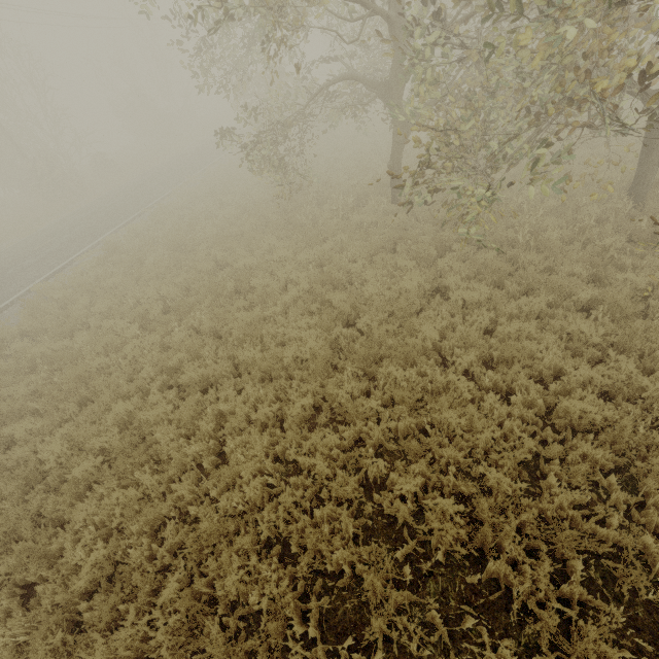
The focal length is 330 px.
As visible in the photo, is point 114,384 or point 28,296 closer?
point 114,384

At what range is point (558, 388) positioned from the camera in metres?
5.49

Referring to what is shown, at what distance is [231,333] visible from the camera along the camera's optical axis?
8.37 metres

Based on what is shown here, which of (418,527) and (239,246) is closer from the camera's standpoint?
(418,527)

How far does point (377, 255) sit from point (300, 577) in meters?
7.40

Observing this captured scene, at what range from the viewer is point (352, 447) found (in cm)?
569

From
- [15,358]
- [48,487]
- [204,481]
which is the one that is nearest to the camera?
[204,481]

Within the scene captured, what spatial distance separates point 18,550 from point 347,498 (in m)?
4.95

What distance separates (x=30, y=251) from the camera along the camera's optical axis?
54.6ft

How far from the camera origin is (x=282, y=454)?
5.75 m

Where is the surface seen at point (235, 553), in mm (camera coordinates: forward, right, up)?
(4605, -1317, -3130)

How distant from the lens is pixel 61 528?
567cm

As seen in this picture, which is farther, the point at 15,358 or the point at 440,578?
the point at 15,358

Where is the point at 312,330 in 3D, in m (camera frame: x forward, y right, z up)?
(7.50, -0.39, -0.01)

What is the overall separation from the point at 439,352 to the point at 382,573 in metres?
4.11

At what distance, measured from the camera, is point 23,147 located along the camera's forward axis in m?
27.6

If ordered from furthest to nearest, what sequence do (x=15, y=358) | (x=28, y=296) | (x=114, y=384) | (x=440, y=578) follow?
1. (x=28, y=296)
2. (x=15, y=358)
3. (x=114, y=384)
4. (x=440, y=578)

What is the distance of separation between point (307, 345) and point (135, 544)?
430cm

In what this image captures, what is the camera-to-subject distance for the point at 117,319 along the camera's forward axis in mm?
9852

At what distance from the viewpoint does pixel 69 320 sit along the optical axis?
1004 cm

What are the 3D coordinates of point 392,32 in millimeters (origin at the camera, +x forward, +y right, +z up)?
(8578, 1649, 7734)
